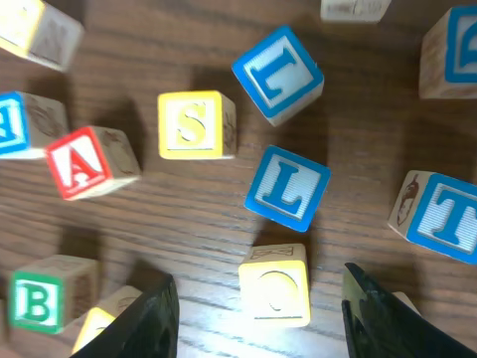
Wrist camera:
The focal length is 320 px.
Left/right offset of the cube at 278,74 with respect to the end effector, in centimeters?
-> right by 1.2 cm
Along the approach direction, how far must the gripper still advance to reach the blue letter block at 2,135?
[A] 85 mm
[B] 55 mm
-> A
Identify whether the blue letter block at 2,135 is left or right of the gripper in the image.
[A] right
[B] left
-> B
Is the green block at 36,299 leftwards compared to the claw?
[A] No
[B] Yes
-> B
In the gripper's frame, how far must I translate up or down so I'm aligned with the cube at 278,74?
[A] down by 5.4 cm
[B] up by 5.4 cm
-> B
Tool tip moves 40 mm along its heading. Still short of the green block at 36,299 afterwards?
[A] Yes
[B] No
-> A
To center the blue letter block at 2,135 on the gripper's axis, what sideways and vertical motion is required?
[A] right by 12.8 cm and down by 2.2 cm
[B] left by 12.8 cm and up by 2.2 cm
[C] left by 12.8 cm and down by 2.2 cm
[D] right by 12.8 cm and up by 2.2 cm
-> B
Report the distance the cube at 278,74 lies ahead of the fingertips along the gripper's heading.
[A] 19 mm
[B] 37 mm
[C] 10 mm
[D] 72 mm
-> D
